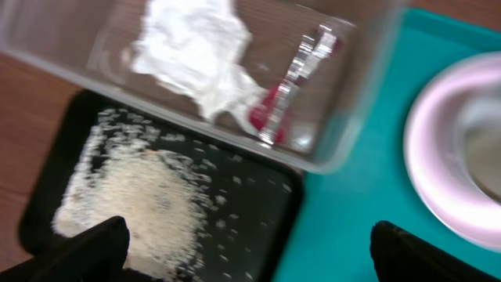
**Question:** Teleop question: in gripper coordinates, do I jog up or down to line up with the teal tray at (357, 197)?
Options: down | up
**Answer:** down

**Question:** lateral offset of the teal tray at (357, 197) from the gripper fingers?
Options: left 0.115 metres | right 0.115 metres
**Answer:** right 0.115 metres

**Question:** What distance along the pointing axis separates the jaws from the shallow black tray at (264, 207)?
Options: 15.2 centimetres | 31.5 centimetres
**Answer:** 15.2 centimetres

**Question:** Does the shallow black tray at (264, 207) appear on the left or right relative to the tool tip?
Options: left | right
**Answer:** right

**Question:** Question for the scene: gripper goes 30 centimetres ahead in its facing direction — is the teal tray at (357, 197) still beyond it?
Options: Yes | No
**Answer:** No

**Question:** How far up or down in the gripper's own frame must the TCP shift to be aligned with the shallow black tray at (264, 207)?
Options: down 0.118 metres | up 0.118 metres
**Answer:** down 0.118 metres

